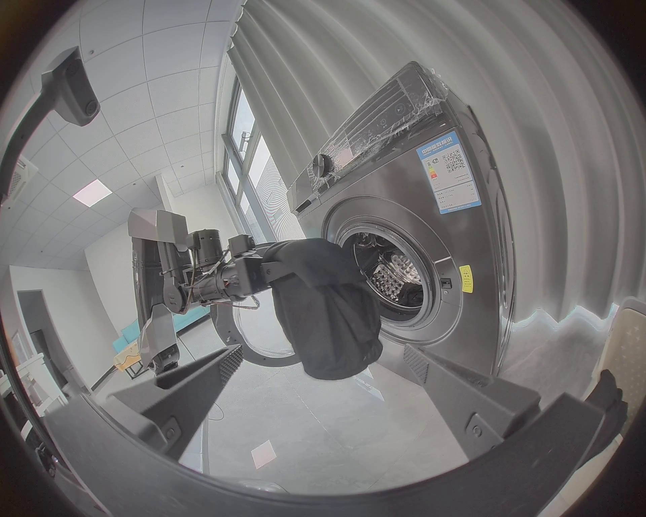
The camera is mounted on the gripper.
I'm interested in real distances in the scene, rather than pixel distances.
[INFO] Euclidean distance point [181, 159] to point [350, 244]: 358.4 centimetres
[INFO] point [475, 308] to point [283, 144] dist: 139.1 centimetres
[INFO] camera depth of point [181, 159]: 231.7 centimetres
